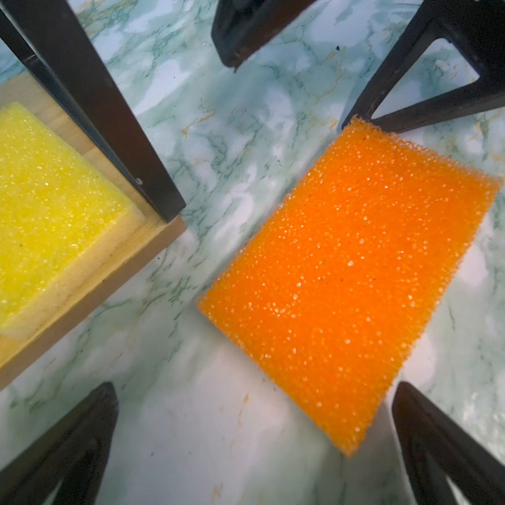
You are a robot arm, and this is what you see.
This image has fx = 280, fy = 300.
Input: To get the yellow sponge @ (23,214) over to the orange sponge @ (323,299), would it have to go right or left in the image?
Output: right
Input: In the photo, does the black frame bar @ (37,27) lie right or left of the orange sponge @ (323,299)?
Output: left
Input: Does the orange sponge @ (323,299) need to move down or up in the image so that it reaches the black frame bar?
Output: up
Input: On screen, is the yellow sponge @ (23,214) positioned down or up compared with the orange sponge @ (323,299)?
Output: up
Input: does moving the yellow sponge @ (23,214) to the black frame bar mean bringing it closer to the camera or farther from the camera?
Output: closer
